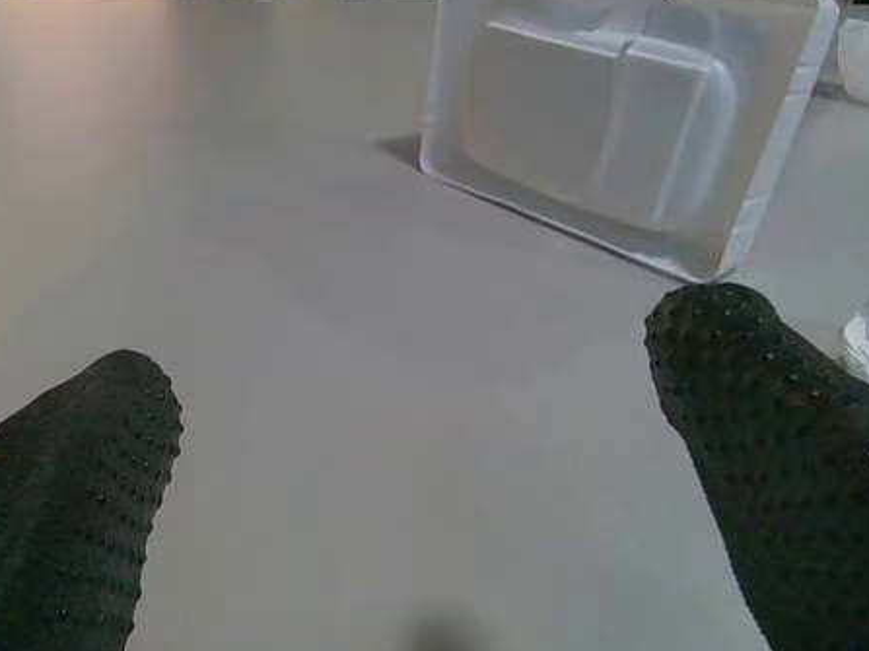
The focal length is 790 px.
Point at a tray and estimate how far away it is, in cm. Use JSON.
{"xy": [613, 102], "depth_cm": 28.0}
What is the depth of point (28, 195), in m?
0.32
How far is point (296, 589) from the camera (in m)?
0.16
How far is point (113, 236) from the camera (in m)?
0.29
